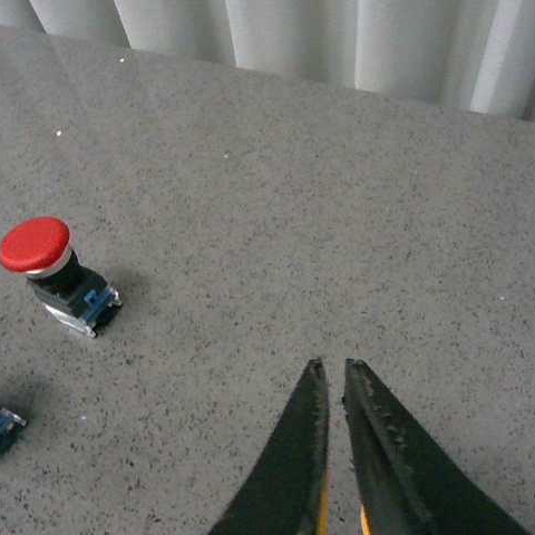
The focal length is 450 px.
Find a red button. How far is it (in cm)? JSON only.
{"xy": [36, 242], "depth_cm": 24.4}
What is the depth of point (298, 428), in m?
0.073
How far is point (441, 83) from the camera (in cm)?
44.4
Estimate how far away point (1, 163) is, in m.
0.423
